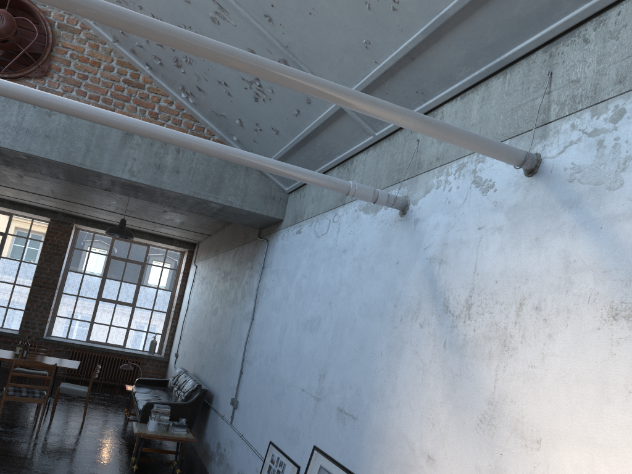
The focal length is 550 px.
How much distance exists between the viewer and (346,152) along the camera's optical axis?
204 inches

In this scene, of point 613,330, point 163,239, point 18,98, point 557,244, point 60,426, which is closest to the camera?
point 613,330

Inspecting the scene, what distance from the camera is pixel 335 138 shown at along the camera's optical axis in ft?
16.8

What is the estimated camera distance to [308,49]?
422 cm

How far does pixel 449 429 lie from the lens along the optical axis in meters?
2.88

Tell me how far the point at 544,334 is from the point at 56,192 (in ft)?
34.8

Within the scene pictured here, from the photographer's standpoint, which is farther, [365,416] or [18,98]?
[365,416]

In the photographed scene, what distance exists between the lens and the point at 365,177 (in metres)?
4.78

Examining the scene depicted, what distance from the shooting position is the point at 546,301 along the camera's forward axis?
246 cm

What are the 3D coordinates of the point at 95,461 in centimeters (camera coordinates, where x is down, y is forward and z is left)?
(288, 700, 281)

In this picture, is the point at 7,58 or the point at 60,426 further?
the point at 60,426

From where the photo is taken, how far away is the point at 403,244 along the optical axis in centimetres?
383

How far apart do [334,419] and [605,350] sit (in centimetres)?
251

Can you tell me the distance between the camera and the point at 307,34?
407 cm

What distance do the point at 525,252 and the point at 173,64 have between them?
458cm

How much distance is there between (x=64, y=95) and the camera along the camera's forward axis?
6275 millimetres

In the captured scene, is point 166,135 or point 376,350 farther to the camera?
point 376,350

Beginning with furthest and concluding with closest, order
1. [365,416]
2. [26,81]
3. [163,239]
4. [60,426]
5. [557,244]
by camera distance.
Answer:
[163,239] → [60,426] → [26,81] → [365,416] → [557,244]

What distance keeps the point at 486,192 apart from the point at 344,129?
6.80 feet

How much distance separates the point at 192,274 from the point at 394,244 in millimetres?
10669

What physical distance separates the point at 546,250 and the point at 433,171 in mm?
1284

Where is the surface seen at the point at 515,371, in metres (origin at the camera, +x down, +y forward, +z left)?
(0.62, 2.53, -0.92)

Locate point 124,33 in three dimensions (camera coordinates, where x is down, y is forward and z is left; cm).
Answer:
(-224, 603, 211)
